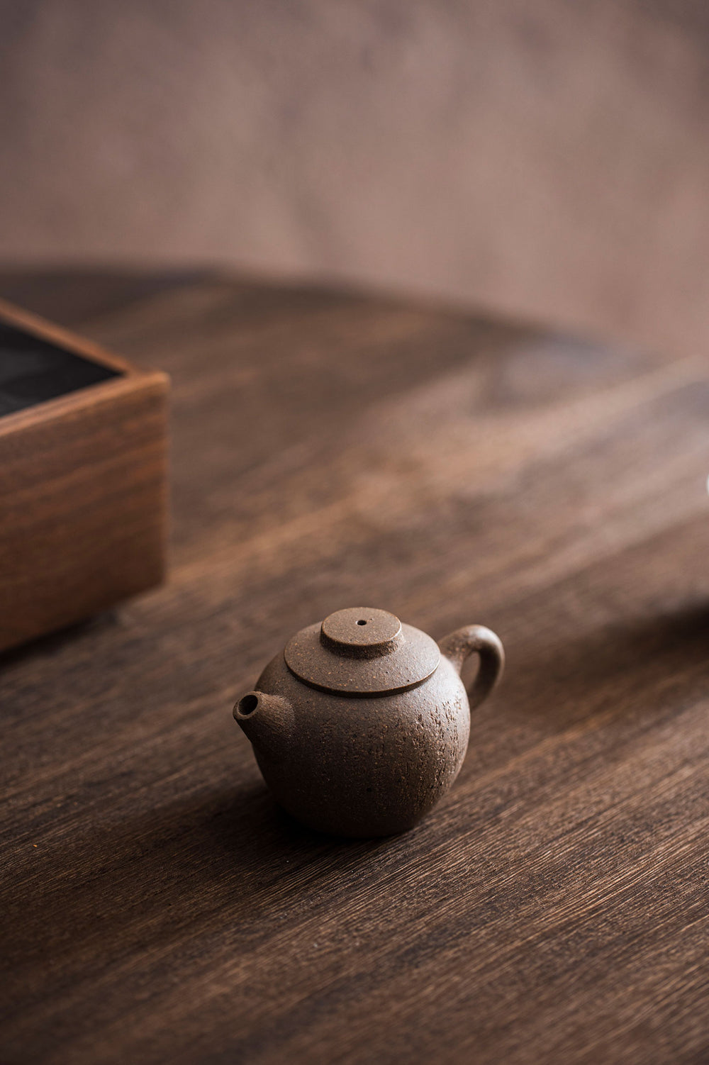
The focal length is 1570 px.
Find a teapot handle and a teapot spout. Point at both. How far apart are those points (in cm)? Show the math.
Teapot handle: pixel (481, 649), depth ≈ 58.7 cm
Teapot spout: pixel (265, 722), depth ≈ 54.0 cm
Gap across the image ≈ 8.1 cm
Depth gap = 58.7 - 54.0 = 4.7 cm
Straight-line distance = √(gap across the image² + depth gap²) = √(8.1² + 4.7²) = 9.4 cm
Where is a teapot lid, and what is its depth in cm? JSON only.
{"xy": [362, 653], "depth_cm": 54.3}
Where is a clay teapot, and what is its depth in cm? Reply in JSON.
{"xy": [366, 720], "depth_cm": 53.5}
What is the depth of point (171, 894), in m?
0.544
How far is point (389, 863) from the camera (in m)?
0.560
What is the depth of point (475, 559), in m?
0.753
